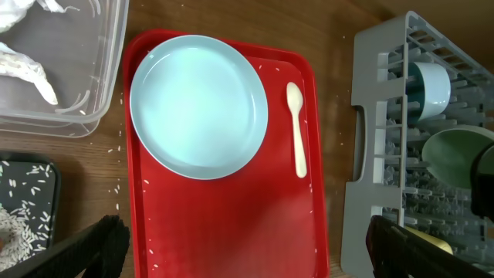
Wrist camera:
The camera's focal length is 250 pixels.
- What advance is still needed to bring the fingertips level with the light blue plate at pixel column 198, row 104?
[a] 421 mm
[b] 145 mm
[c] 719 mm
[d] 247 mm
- d
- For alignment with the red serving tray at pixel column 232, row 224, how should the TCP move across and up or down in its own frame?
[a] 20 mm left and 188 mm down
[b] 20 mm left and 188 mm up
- a
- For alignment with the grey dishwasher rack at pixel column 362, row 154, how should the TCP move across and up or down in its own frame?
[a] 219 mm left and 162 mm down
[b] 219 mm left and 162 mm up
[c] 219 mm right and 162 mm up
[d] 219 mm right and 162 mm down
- d
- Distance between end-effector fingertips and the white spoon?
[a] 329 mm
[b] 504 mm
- a
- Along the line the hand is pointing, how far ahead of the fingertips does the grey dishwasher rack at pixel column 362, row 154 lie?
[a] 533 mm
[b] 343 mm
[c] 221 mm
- b
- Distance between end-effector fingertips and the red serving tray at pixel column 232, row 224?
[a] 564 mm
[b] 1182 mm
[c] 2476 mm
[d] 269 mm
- d
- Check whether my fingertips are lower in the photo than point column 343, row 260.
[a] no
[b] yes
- a
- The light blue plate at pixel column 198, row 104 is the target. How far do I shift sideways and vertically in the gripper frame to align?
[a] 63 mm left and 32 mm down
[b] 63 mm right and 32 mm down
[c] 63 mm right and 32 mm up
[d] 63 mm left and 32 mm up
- a
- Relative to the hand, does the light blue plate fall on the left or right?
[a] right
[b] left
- b
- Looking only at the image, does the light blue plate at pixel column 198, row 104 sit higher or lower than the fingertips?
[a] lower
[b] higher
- b
